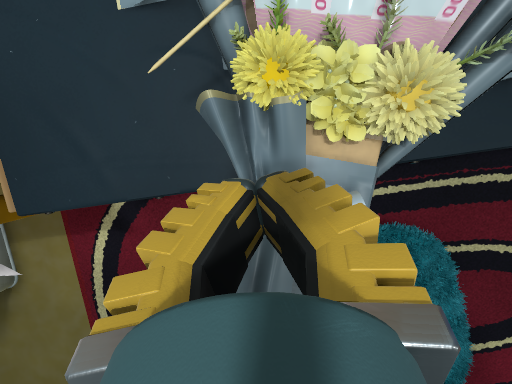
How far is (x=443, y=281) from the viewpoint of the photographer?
0.531 m

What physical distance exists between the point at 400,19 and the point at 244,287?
0.214 metres

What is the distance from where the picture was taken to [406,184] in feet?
1.791

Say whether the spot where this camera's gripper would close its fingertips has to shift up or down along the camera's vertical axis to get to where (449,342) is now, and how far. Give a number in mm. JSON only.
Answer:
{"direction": "down", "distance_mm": 16}

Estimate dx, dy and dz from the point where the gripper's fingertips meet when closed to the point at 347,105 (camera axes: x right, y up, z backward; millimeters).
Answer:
(59, 68, -55)

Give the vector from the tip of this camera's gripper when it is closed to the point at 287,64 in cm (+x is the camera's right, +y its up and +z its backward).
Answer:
(1.7, 8.7, -3.9)

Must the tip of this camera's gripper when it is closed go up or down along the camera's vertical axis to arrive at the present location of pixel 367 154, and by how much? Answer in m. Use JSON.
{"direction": "up", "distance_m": 0.040}

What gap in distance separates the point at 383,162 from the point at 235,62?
0.449 ft

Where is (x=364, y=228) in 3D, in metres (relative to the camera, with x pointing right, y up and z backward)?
(0.033, -0.011, -0.079)

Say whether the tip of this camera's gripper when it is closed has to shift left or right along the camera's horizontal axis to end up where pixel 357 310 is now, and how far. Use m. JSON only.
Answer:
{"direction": "right", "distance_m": 0.016}

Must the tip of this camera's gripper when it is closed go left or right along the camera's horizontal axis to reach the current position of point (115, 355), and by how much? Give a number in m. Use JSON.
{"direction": "left", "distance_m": 0.028}

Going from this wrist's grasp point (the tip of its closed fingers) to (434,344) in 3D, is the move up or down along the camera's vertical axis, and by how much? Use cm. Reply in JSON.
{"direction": "down", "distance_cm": 1.7}

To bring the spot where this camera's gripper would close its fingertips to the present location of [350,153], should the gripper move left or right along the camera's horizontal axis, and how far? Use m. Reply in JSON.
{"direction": "right", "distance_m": 0.073}

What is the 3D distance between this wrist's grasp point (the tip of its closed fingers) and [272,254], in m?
0.098

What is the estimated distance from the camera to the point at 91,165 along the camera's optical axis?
0.283 meters

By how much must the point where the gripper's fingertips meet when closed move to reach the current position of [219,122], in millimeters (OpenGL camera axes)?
(-27, 58, -59)

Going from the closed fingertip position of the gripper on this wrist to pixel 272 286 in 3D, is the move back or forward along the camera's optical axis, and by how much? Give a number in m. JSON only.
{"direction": "forward", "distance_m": 0.091}

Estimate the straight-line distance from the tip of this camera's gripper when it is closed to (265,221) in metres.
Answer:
0.004

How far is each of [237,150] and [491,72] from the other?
0.572ft

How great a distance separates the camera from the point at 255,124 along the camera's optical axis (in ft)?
0.604
